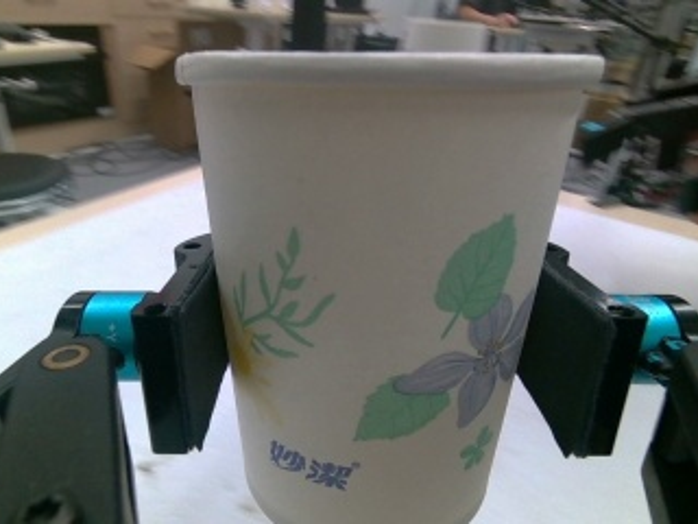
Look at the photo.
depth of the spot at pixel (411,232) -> ~6.3 cm
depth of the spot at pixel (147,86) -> ~261.0 cm
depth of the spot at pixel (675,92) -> ~32.5 cm
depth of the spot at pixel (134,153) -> ~243.6 cm
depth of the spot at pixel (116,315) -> ~7.7 cm
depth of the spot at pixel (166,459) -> ~21.1 cm
